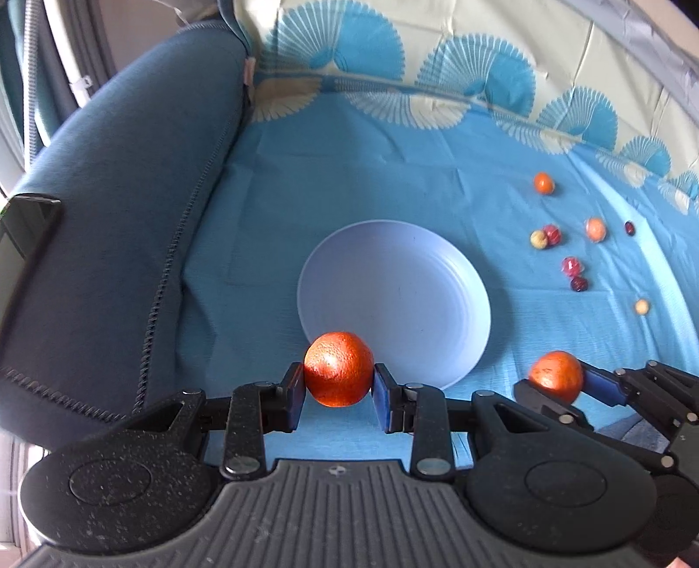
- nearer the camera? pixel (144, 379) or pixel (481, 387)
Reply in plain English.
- Out of pixel (144, 379) and pixel (481, 387), closest to the camera is pixel (144, 379).
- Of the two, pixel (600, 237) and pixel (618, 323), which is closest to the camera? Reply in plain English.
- In this photo, of pixel (600, 237) and pixel (618, 323), the one closer to the camera is pixel (618, 323).
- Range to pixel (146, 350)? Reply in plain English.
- In camera coordinates, pixel (146, 350) has a depth of 0.237 meters.
